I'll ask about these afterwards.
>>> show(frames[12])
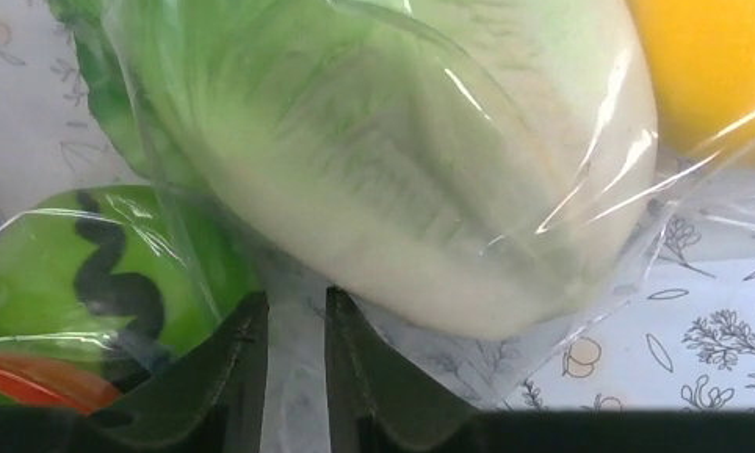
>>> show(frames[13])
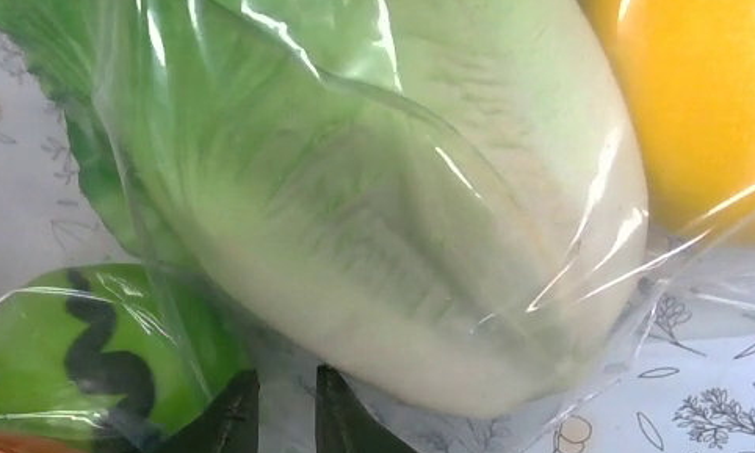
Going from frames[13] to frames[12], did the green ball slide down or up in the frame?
up

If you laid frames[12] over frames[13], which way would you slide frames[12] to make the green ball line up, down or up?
down

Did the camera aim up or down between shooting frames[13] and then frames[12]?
down

